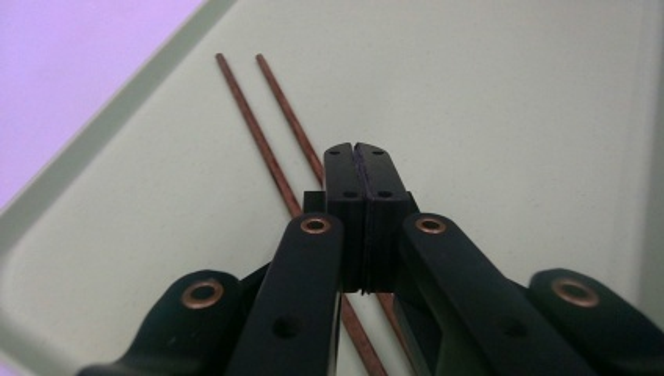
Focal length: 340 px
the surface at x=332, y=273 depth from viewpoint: 6.3 cm.
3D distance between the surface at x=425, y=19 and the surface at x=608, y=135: 12.7 cm.
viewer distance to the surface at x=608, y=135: 17.6 cm.
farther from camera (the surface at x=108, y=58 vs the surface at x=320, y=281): The surface at x=108, y=58.
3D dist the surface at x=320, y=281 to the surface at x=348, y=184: 3.5 cm.
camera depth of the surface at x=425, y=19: 22.3 cm.
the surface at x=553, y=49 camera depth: 20.5 cm.
